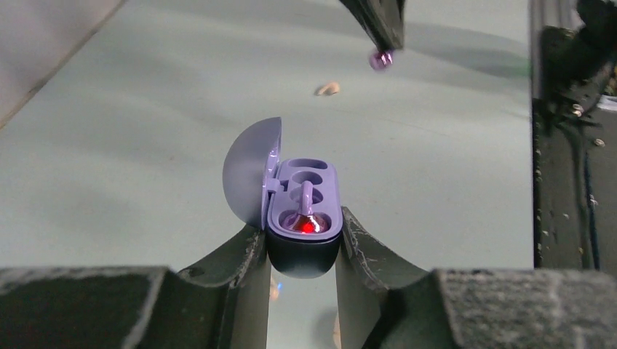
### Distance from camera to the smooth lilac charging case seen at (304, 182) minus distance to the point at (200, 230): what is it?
-243 millimeters.

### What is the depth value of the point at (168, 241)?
356 millimeters.

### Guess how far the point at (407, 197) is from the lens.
385 millimeters.

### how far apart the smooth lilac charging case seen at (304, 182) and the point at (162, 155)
352 millimeters.

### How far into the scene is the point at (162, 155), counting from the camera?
411 millimeters.

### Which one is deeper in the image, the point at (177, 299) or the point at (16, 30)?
The point at (16, 30).

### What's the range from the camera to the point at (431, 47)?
513 millimeters.

